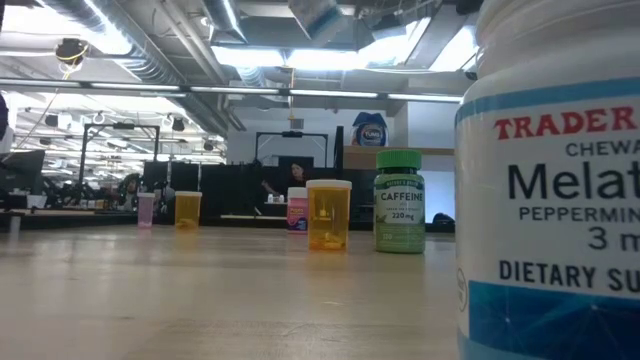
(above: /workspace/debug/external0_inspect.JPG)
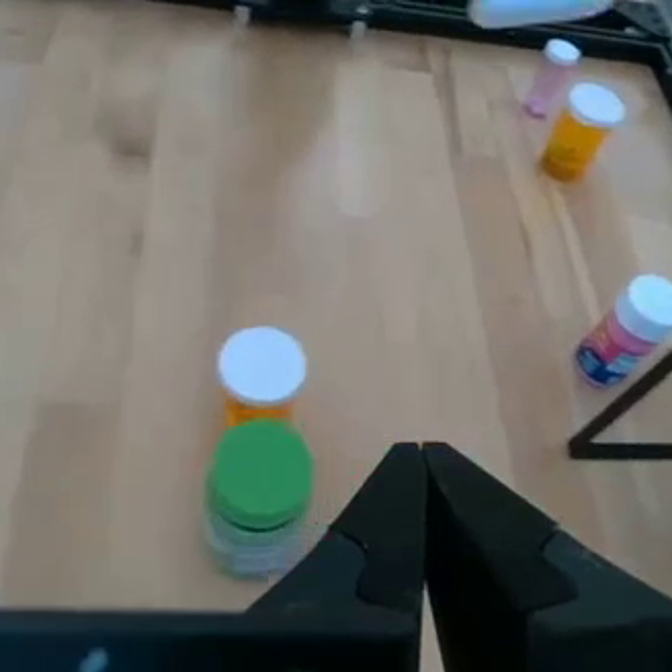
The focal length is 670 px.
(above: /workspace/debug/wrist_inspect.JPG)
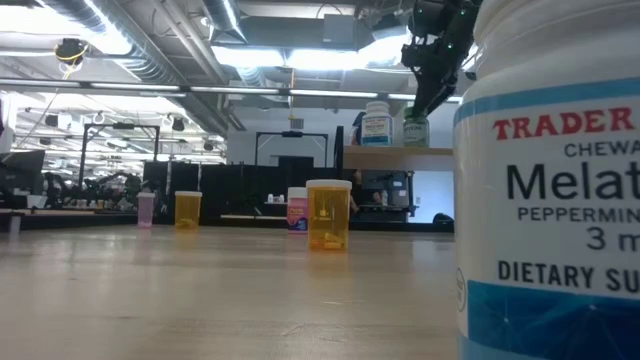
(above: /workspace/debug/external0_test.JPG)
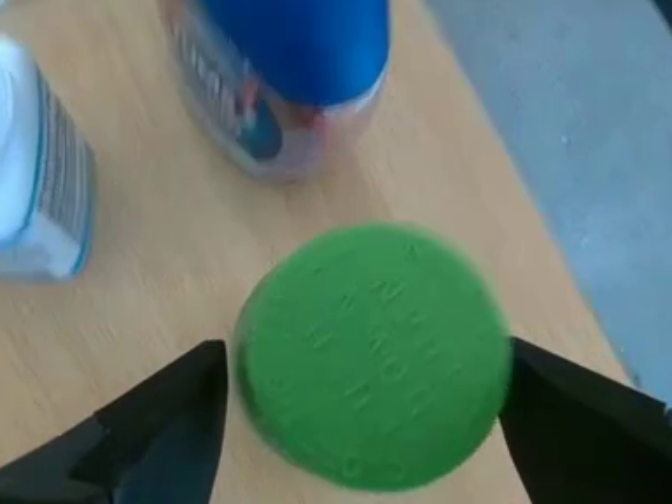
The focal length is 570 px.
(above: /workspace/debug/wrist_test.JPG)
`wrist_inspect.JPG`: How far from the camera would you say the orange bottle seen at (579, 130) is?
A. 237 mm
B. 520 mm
B. 520 mm
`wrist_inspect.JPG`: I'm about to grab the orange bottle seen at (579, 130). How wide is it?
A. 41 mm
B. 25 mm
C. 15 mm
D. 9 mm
A. 41 mm
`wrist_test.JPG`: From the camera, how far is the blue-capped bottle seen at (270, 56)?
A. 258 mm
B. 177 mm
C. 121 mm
C. 121 mm
